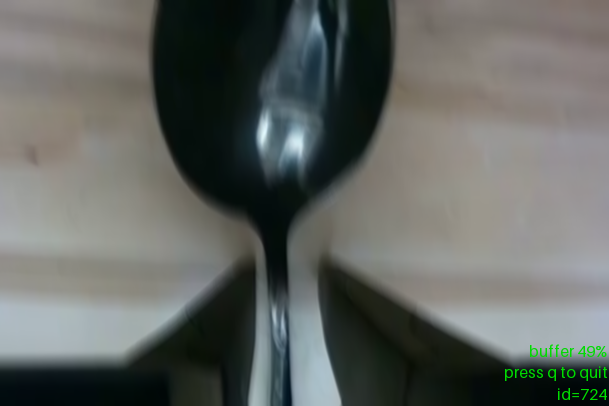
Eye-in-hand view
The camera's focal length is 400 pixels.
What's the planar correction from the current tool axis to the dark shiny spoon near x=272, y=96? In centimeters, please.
left by 0.6 cm and up by 4.9 cm

